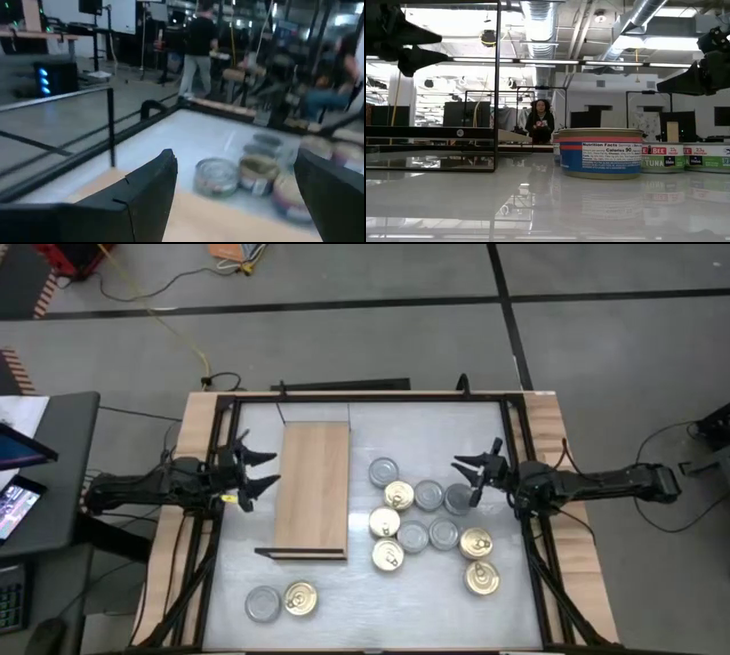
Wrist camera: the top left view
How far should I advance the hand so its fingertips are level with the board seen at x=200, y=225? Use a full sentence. The axial distance from the jaws to the board seen at x=200, y=225 is 11.8 cm.
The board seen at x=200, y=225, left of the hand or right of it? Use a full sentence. To center on the board seen at x=200, y=225, the arm must translate left.
